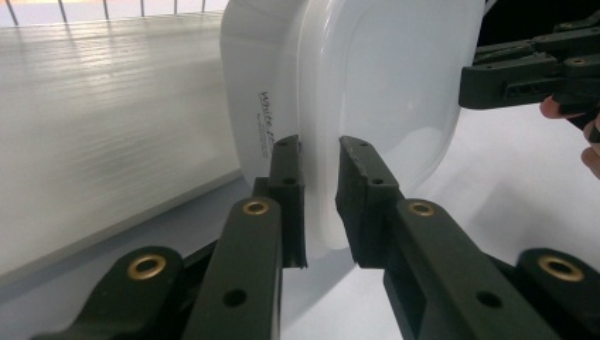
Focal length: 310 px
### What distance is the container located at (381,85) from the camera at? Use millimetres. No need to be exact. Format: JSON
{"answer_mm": 145}

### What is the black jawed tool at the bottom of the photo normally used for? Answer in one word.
Gripping

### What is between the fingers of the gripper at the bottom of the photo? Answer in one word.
Plate

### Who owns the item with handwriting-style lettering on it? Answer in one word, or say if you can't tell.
Unknown

